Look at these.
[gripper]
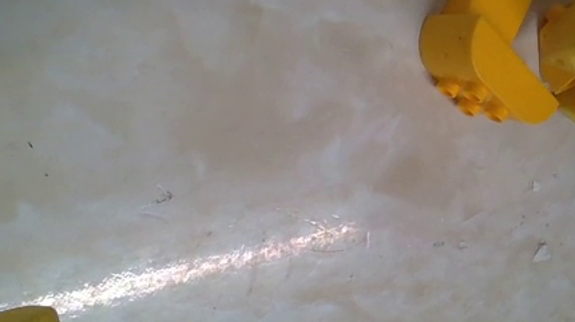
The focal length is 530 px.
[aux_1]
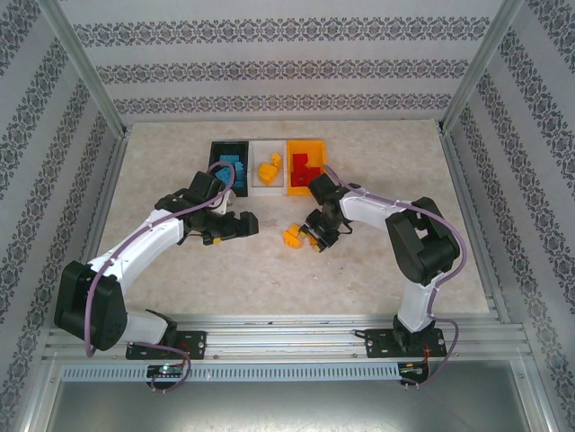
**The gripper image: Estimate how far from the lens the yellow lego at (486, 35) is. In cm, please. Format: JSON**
{"answer_cm": 20.2}

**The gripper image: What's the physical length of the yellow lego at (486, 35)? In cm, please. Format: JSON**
{"answer_cm": 5.9}

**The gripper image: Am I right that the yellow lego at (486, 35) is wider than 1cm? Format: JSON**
{"answer": true}

